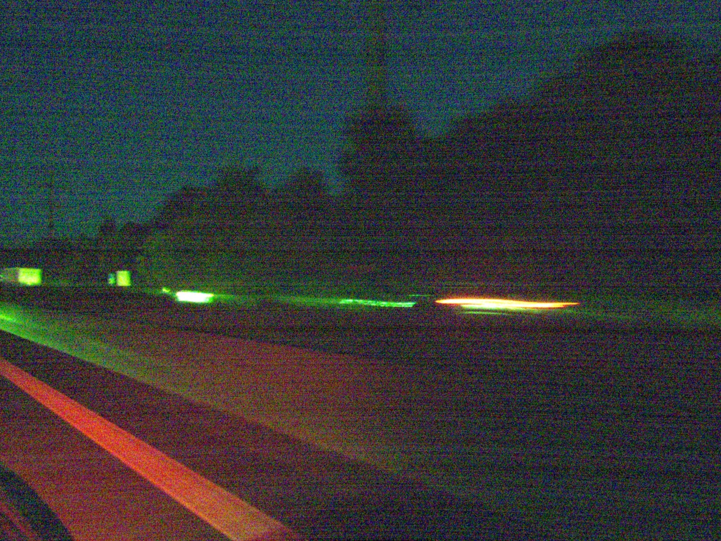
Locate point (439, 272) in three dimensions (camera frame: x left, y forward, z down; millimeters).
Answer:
(-5380, 30356, 100)

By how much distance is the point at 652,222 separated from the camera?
2425 centimetres

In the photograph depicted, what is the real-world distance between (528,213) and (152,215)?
6257cm

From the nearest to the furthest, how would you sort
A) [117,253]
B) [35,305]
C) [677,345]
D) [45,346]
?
[677,345] → [45,346] → [35,305] → [117,253]

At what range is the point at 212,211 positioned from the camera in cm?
5708

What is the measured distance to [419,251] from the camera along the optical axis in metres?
33.1

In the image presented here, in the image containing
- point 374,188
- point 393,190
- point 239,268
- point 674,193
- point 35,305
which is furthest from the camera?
point 239,268

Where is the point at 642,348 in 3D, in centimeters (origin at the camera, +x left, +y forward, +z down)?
(-170, 264, 46)

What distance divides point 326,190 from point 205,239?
1733 centimetres

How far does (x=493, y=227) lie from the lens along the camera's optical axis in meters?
28.8

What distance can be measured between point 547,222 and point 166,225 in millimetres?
61632

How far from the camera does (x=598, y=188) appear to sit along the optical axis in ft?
77.4

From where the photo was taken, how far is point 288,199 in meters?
47.0

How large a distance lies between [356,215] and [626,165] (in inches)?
824

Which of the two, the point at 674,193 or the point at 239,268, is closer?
the point at 674,193

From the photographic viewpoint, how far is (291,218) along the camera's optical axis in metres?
47.3

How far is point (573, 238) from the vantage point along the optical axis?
77.7 feet

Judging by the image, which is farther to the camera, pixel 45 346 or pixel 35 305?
pixel 35 305

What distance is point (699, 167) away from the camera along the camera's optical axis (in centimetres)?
2039

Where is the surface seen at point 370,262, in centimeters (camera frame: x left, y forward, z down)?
(-82, 3661, -65)

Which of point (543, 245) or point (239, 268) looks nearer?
point (543, 245)

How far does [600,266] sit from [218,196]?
48414 millimetres

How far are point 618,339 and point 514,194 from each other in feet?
103
